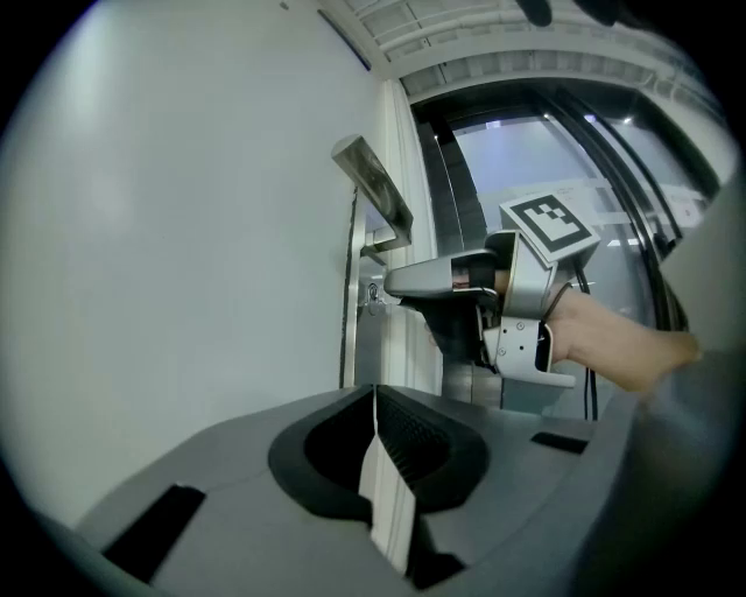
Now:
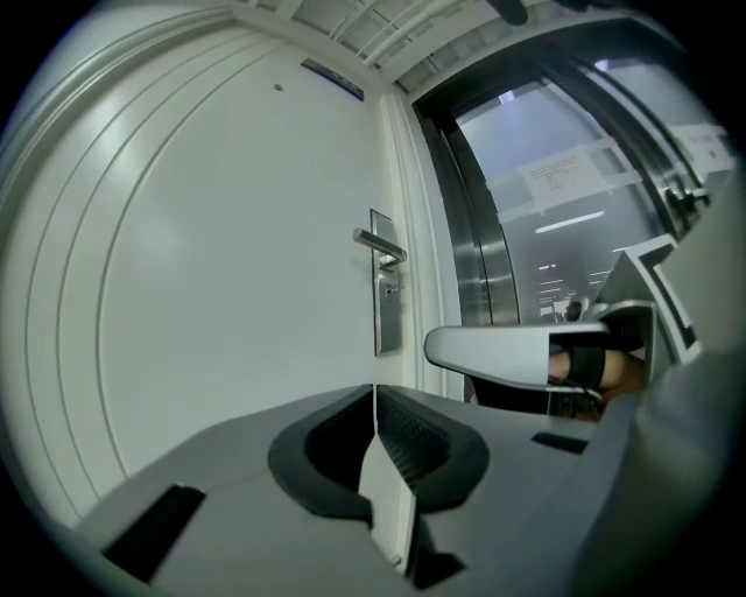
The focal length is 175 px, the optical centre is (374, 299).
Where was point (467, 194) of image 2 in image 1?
[455, 205]
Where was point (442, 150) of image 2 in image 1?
[435, 156]
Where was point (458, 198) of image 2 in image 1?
[447, 206]
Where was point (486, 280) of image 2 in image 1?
hidden
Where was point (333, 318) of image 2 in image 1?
[245, 345]
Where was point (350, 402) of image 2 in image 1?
on the gripper
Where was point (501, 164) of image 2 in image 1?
[496, 183]
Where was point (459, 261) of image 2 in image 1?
hidden
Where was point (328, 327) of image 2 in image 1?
[225, 367]
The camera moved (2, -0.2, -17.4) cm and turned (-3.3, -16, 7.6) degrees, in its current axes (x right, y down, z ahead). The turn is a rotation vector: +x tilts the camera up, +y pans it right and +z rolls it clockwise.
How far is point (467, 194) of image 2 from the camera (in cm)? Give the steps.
Match in image 1: (455, 205)
Lens distortion: too large to triangulate
Depth ~ 70.9 cm
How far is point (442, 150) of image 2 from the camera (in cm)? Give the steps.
Match in image 1: (435, 156)
Lens distortion: too large to triangulate
Depth ~ 75.4 cm
